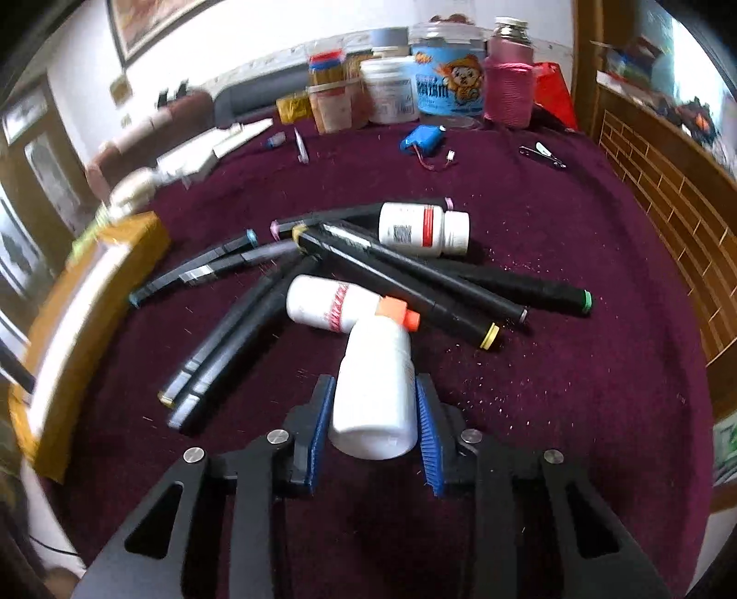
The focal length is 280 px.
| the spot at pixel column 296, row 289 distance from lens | 0.158 m |
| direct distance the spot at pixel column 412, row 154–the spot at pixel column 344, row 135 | 0.130 m |
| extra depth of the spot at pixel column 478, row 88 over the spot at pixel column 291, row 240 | 0.056 m |
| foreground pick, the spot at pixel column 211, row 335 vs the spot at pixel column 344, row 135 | the spot at pixel column 211, row 335 |
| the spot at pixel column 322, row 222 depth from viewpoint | 0.190 m |
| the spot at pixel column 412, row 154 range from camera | 0.287 m |
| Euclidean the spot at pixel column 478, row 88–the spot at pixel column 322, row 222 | 0.303 m |
